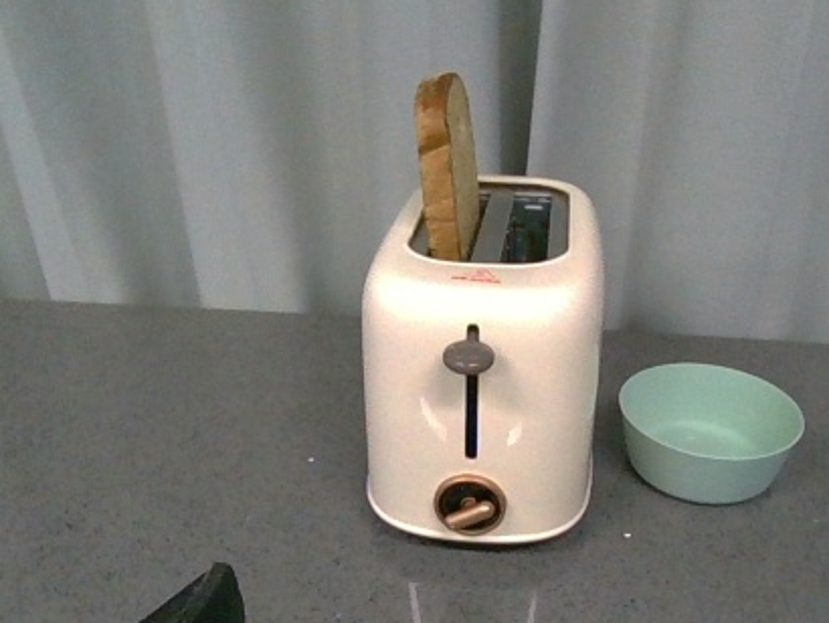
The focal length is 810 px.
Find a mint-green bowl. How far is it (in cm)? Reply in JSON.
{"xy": [712, 431], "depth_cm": 58.3}
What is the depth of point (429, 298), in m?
0.390
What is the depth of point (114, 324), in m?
0.742
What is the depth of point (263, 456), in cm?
55.6
